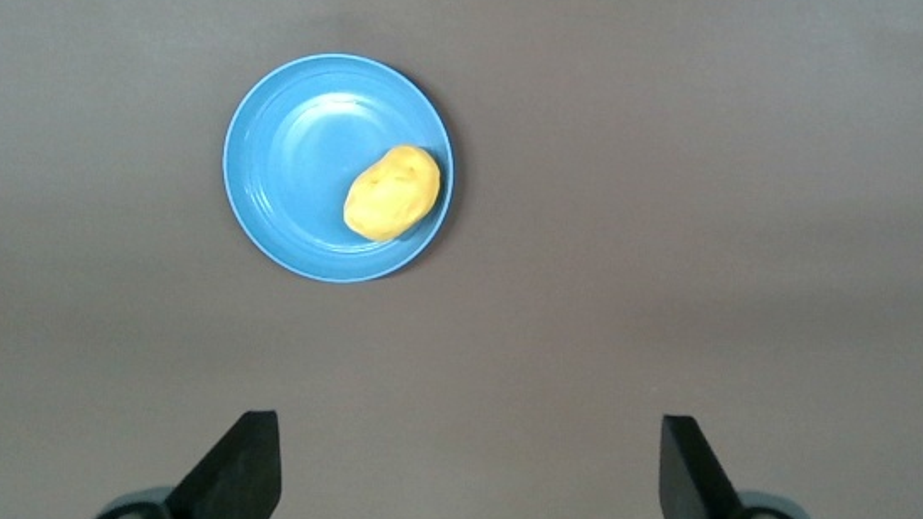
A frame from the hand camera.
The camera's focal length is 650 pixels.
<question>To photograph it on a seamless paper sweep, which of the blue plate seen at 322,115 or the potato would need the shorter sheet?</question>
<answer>the potato</answer>
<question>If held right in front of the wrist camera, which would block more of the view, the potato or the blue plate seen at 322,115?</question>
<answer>the blue plate</answer>
